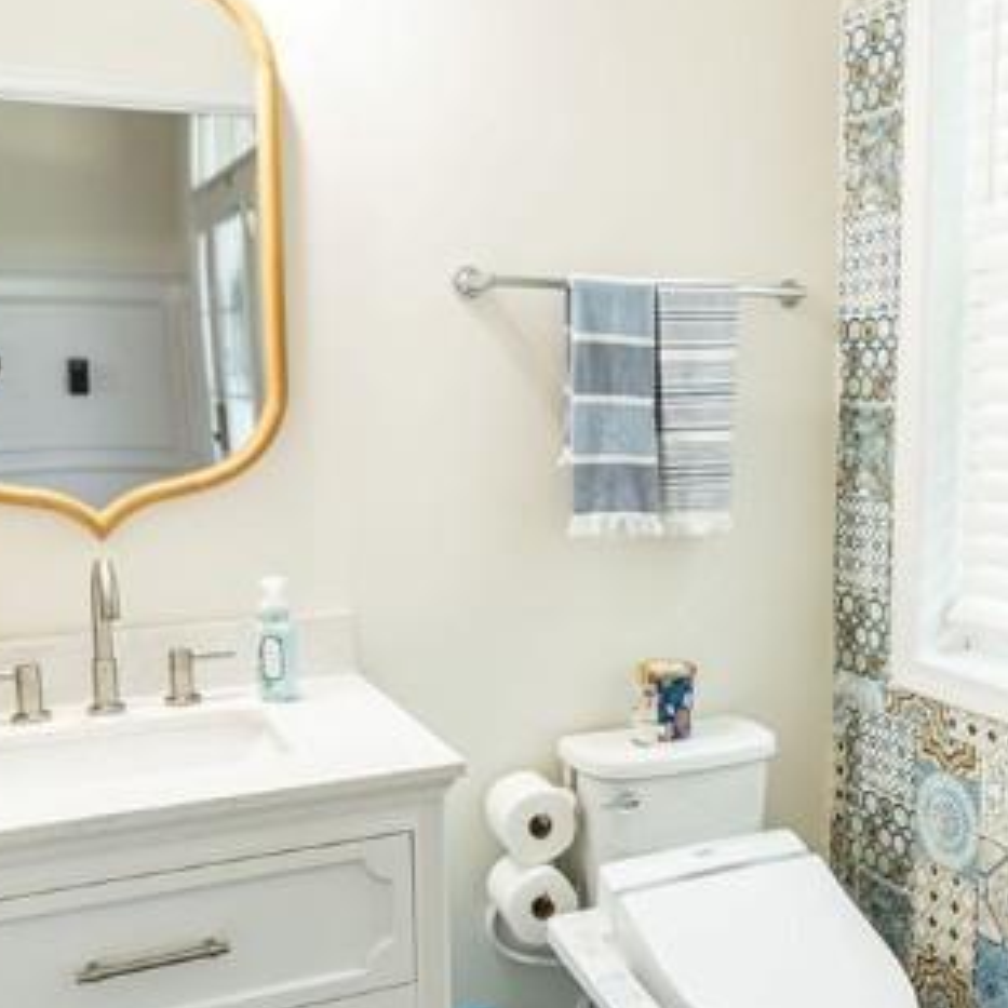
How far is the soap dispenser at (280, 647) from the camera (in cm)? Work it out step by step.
Endpoints: (278, 576), (278, 703)
Physical span ~ 18.6 cm
Span in the image = 703 - 576 = 127 px
Focal length ~ 1310 px
Depth = focal length * physical span / span in the image = 1310 * 18.6 / 127 = 191.9 cm
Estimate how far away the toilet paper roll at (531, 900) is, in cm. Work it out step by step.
Endpoints: (531, 866), (531, 955)
Physical span ~ 14.7 cm
Span in the image = 955 - 866 = 89 px
Depth = focal length * physical span / span in the image = 1310 * 14.7 / 89 = 216.4 cm
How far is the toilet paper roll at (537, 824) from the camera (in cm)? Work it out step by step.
Endpoints: (531, 770), (531, 866)
Physical span ~ 15.9 cm
Span in the image = 866 - 770 = 96 px
Depth = focal length * physical span / span in the image = 1310 * 15.9 / 96 = 217.0 cm
